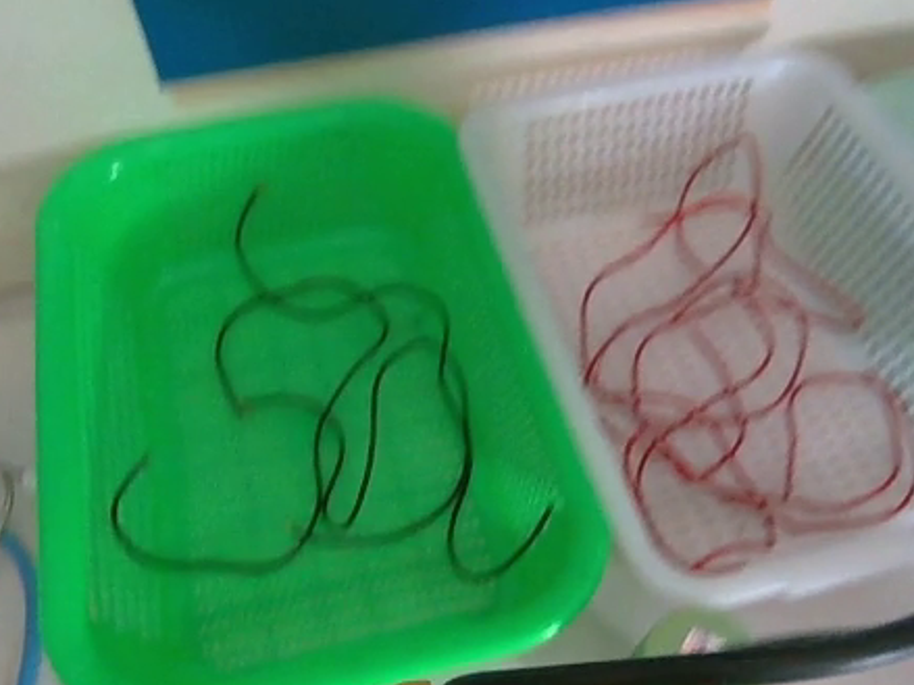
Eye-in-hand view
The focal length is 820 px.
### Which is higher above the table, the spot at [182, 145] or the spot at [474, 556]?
spot at [182, 145]

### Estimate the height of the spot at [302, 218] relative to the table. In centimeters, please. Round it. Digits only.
3

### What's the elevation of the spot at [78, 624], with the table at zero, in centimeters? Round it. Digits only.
9

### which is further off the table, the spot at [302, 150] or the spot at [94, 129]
spot at [94, 129]

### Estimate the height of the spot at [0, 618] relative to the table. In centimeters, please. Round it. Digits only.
0

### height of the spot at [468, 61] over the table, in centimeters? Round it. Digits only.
11

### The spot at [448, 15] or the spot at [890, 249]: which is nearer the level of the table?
spot at [890, 249]

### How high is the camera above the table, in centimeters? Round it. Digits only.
45

